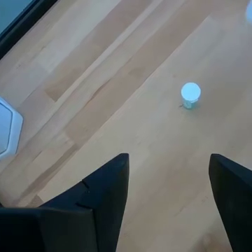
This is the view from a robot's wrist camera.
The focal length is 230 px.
In 3D, how far are the fingertips from the white-capped bottle at column 190, row 94, in cm? Reply in plain English.
About 22.0 centimetres from the white-capped bottle at column 190, row 94.
